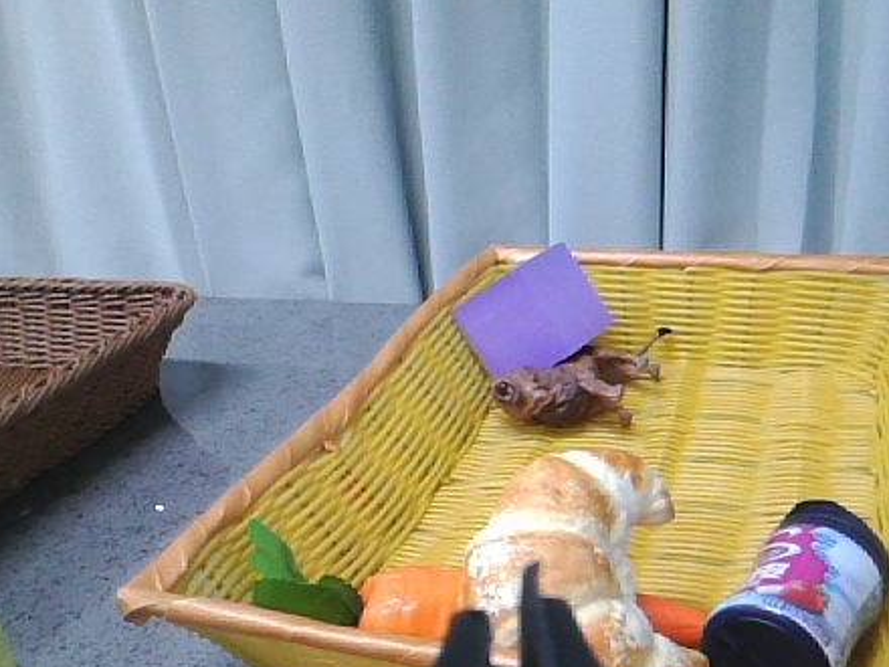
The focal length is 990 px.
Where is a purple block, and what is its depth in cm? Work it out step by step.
Location: (530, 320)
Edge pixels: (478, 352), (589, 281)
Apparent size = √((589 - 478)² + (352 - 281)²) = 132 px
Real size ≈ 7.8 cm
Distance = focal length × real size / apparent size = 990 × 7.8 / 132 = 58.5 cm
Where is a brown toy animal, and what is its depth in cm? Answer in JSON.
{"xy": [574, 391], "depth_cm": 54.4}
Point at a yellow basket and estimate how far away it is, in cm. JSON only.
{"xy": [821, 376], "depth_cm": 59.4}
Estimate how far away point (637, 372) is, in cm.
58.9
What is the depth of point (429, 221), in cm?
78.7
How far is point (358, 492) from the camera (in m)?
0.472
